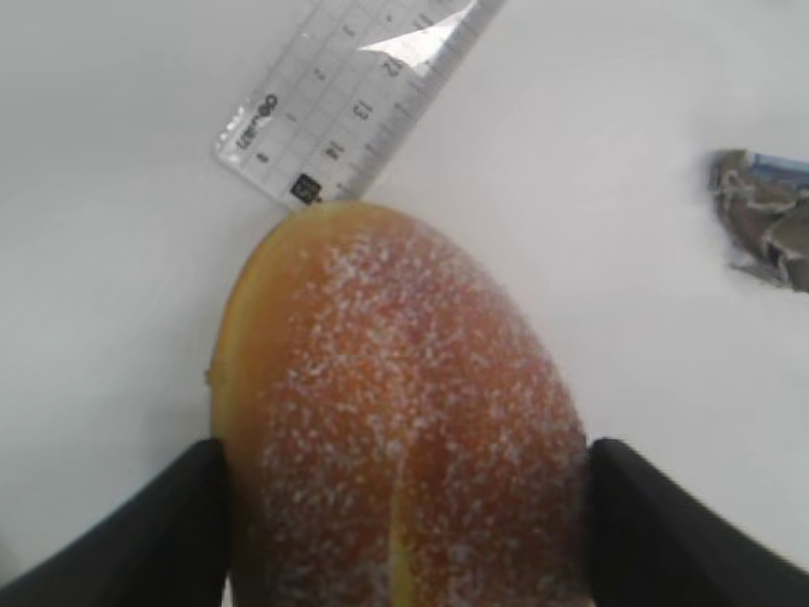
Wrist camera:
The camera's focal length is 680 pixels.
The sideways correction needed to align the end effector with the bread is 2mm to the left.
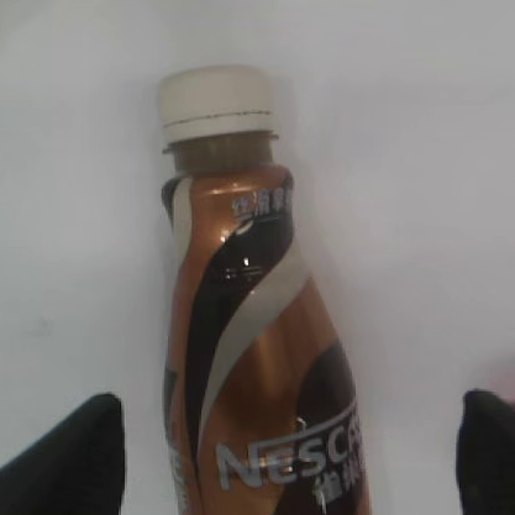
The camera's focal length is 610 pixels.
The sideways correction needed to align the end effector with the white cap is 18mm to the left.
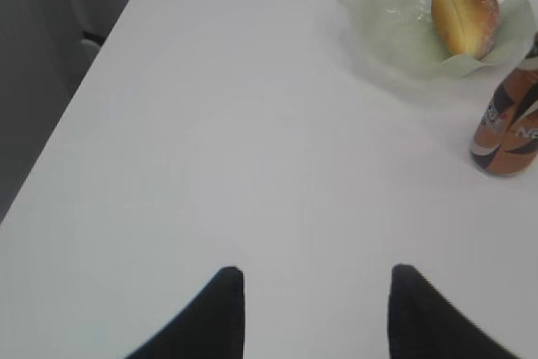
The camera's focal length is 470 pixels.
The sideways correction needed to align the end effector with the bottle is 171mm to the right.
